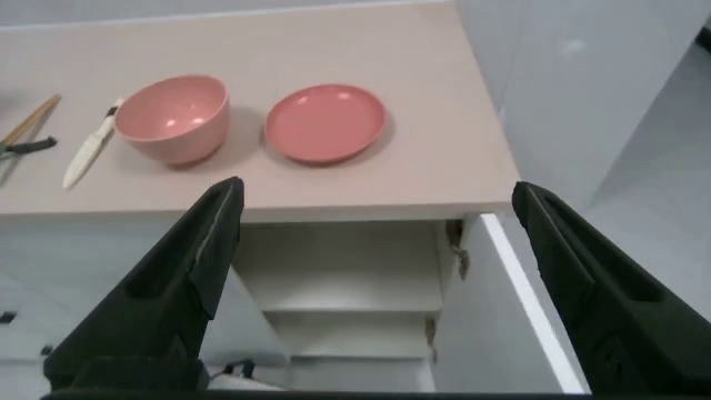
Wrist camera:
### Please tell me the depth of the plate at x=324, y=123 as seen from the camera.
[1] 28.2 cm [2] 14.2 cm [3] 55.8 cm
3

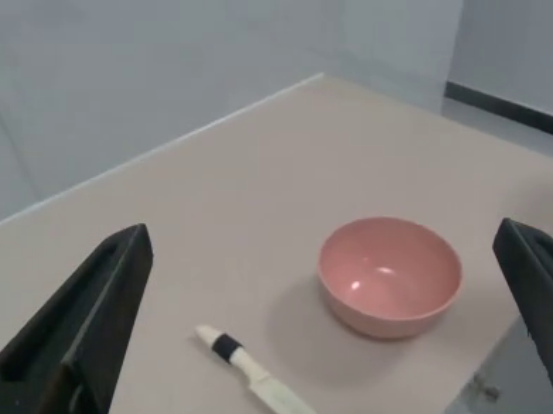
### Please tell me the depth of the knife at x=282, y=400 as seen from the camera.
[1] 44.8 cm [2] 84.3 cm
1

